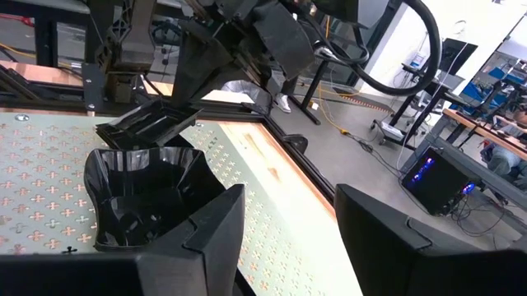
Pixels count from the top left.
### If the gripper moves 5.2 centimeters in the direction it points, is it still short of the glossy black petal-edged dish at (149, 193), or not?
Yes.

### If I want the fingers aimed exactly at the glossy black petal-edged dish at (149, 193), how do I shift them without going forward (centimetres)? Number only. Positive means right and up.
[-11.1, -5.8]

